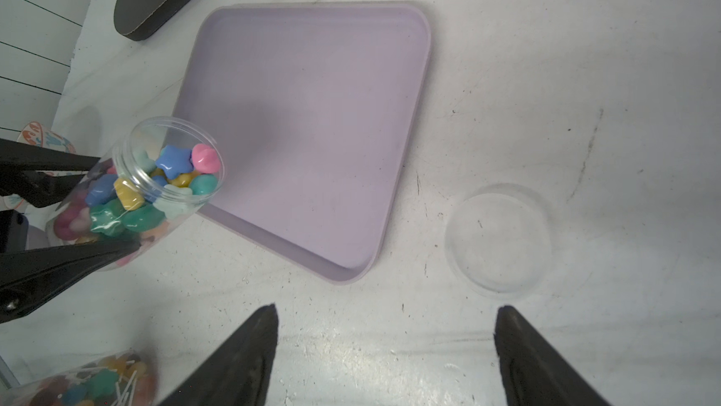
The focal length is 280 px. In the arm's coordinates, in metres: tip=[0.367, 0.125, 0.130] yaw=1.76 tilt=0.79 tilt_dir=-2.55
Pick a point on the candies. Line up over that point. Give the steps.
Candies: at (175, 171)
Going straight down, the gripper lands at: (447, 279)
Offset right in the image ≈ -0.165 m
Offset up in the image ≈ 0.066 m
Image right, in the arm's axes = (cos(yaw), sin(yaw)) = (cos(1.76), sin(1.76)) = (-0.188, 0.982)
Image up, in the arm's axes = (-sin(yaw), cos(yaw)) = (-0.982, -0.188)
Move = offset right × image right + offset up × image up = -0.165 × (-0.188, 0.982) + 0.066 × (-0.982, -0.188) = (-0.034, -0.174) m
New position = tip + move = (0.367, 0.125) + (-0.034, -0.174) = (0.333, -0.049) m
Distance to move = √((-0.034)² + (-0.174)²) = 0.177 m
Lined up before moving (within 0.02 m)? 0.177 ≥ 0.02, so no
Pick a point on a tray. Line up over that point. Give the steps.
Tray: at (307, 119)
Going straight down, the gripper lands at: (447, 279)
Offset right in the image ≈ -0.126 m
Offset up in the image ≈ 0.130 m
Image right, in the arm's axes = (cos(yaw), sin(yaw)) = (cos(1.76), sin(1.76)) = (-0.188, 0.982)
Image up, in the arm's axes = (-sin(yaw), cos(yaw)) = (-0.982, -0.188)
Move = offset right × image right + offset up × image up = -0.126 × (-0.188, 0.982) + 0.130 × (-0.982, -0.188) = (-0.104, -0.148) m
New position = tip + move = (0.367, 0.125) + (-0.104, -0.148) = (0.263, -0.023) m
Distance to move = √((-0.104)² + (-0.148)²) = 0.181 m
Lined up before moving (within 0.02 m)? 0.181 ≥ 0.02, so no
